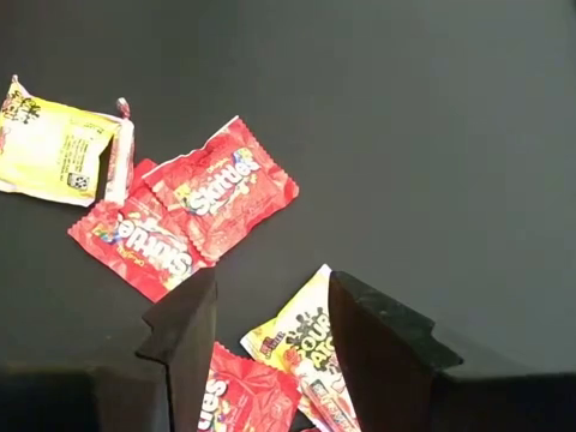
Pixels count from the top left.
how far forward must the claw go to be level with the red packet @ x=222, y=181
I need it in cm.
15 cm
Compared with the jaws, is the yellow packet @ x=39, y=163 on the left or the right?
left
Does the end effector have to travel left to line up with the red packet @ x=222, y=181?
yes
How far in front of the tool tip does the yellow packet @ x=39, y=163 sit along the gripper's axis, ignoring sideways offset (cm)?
14 cm
